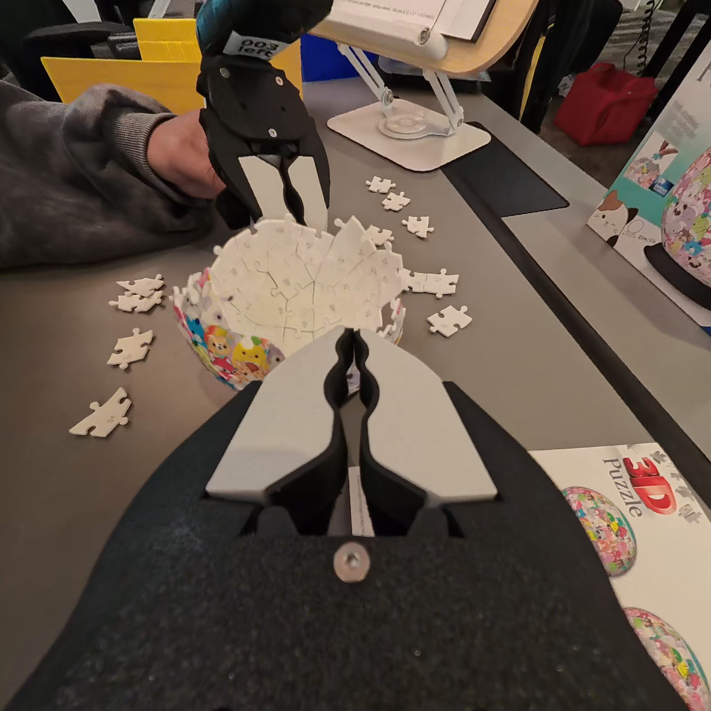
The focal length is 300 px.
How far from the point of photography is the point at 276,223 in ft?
0.649

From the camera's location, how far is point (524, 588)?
0.152ft

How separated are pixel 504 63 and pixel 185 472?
1324mm

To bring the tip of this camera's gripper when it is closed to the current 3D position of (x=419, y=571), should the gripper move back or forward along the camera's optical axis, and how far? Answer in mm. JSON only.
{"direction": "back", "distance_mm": 95}

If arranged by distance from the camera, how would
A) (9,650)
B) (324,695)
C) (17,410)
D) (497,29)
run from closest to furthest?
(324,695) → (9,650) → (17,410) → (497,29)

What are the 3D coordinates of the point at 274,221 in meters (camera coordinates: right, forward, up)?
(-0.054, 0.198, 0.089)

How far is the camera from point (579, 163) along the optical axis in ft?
5.689

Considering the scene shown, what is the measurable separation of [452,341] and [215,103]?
23.8cm

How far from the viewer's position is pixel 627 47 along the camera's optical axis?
2805mm

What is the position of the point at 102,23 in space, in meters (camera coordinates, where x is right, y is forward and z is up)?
(-0.603, 0.711, 0.791)

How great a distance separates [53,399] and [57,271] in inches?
6.27

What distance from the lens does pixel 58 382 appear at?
233 millimetres

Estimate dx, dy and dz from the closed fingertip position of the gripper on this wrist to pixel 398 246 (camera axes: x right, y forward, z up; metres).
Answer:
(0.047, 0.176, 0.106)

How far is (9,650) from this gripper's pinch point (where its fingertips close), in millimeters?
234

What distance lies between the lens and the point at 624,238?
0.299 meters

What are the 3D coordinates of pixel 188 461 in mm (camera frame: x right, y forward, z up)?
(-39, 69, -24)

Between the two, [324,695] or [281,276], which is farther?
[281,276]

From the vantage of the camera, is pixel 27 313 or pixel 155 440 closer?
pixel 155 440

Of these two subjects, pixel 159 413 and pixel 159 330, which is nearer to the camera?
pixel 159 413

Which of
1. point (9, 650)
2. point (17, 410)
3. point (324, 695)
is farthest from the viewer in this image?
point (17, 410)

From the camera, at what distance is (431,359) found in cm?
24.1

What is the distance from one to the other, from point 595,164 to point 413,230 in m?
2.168

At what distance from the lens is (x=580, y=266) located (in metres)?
0.299

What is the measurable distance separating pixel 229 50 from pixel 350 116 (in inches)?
14.53

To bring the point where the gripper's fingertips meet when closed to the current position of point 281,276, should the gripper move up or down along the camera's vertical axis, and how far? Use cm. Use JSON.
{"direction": "up", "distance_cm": 4.3}

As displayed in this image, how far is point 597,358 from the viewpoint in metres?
0.239

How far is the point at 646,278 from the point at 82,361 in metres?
0.510
